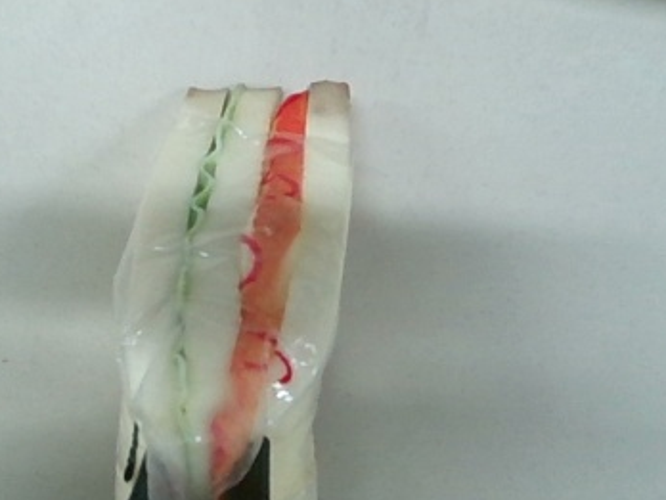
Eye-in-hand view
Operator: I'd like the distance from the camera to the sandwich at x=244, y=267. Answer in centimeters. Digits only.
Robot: 15.7
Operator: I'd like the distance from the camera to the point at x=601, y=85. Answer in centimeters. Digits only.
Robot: 23.1
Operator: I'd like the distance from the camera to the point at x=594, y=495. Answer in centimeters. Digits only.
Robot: 25.9
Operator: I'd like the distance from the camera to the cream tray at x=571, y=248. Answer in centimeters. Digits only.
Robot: 24.0
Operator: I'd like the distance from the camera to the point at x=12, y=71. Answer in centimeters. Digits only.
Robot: 19.9
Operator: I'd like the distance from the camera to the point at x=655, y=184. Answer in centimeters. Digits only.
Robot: 24.1
